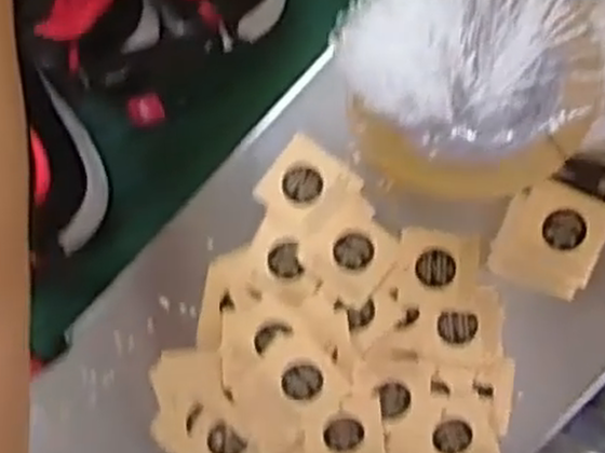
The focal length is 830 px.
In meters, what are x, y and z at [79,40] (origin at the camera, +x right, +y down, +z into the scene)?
(-0.114, -0.096, 0.423)

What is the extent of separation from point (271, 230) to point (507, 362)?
0.503 ft

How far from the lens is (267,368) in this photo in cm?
46.0

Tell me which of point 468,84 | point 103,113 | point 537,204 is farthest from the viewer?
point 103,113

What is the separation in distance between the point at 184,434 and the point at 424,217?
18.3 centimetres

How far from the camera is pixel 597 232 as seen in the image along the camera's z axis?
44.3cm

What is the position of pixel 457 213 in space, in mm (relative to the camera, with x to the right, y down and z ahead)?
(88, -8, 478)

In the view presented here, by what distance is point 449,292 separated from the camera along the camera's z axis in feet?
1.540

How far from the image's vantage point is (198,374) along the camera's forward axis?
0.467 metres

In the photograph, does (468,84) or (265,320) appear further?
(265,320)

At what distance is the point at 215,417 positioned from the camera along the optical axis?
46.8 centimetres

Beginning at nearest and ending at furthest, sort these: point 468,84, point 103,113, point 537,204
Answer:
point 468,84
point 537,204
point 103,113

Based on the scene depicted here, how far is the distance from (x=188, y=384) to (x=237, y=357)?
0.032 meters

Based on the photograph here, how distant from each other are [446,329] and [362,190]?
3.59 inches

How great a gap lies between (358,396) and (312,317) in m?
0.051

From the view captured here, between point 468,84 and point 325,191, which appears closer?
point 468,84

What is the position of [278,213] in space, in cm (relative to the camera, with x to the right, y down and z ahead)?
(-1.4, -0.8, 47.0)

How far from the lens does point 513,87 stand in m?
0.334

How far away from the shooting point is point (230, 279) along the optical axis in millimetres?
472

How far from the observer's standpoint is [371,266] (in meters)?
0.468

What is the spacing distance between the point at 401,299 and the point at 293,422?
9.1cm

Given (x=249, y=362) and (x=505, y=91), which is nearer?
(x=505, y=91)

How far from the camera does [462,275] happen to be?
470 millimetres
